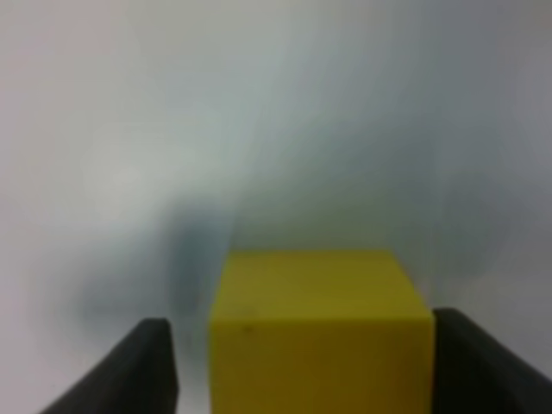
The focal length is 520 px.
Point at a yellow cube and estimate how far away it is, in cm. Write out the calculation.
Pixel: (319, 331)
Edge pixels: (210, 332), (433, 332)
Size in the image = 433 − 210 = 223 px
Physical size ≈ 3.8 cm
Depth = focal length × physical size / size in the image = 520 × 3.8 / 223 = 8.9 cm
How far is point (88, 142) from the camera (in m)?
0.121
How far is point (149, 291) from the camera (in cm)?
12.8
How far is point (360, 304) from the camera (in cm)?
9.5
